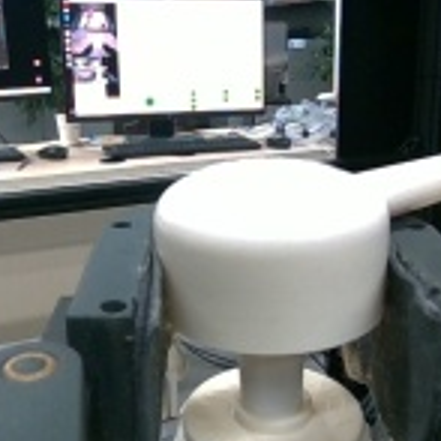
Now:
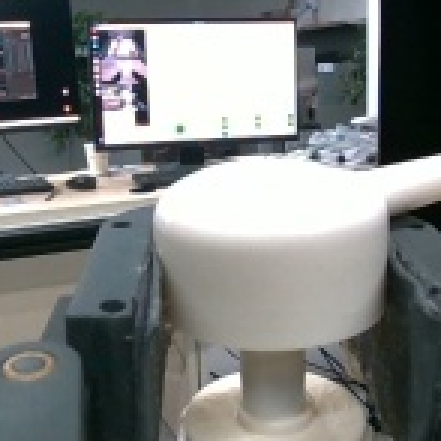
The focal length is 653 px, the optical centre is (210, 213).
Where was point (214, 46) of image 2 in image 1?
[184, 21]
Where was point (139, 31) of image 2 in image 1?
[110, 4]
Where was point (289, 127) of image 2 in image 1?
[256, 101]
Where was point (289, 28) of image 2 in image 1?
[258, 5]
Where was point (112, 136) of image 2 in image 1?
[83, 108]
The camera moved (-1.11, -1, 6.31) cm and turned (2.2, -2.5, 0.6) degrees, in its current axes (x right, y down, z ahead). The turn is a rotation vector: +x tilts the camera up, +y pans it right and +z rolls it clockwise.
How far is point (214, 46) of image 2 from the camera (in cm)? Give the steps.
In image 1: (184, 21)
Lens distortion: small
Corrected for the turn = (184, 21) rotated by (-2.2, 2.5, -0.6) degrees = (211, 48)
Parallax in x = 211 - 214 = -3 px, too small to triangulate
Estimated depth ~ 182.1 cm
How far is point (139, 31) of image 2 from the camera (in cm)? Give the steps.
In image 1: (110, 4)
Lens distortion: small
Corrected for the turn = (110, 4) rotated by (-2.2, 2.5, -0.6) degrees = (138, 33)
Parallax in y = 33 - 31 = 2 px, too small to triangulate
Estimated depth ~ 177.0 cm
